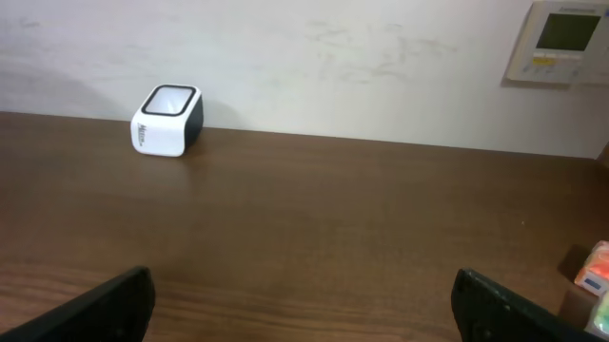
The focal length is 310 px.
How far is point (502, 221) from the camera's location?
1.360ft

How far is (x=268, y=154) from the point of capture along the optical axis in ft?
1.784

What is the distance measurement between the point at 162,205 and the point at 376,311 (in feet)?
0.945

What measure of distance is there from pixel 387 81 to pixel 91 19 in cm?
55.1

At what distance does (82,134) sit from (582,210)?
33.22 inches

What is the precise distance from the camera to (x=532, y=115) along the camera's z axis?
1.944 ft

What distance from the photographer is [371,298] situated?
0.960 feet

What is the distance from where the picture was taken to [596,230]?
411 mm

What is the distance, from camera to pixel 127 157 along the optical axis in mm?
506

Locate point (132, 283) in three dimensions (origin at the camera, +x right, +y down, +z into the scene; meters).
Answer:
(-0.046, 0.031, 0.083)

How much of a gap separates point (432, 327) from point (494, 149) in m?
0.493

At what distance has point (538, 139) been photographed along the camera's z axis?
2.014ft

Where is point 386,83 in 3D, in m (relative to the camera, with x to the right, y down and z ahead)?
(0.160, -0.163, 0.579)

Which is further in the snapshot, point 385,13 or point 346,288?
point 385,13

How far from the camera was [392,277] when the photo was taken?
0.317 meters

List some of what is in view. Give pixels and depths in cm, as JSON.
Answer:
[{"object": "wall control panel", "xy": [568, 40], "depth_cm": 52.3}]

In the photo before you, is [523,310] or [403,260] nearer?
[523,310]

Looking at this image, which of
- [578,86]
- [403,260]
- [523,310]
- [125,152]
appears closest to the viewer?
[523,310]
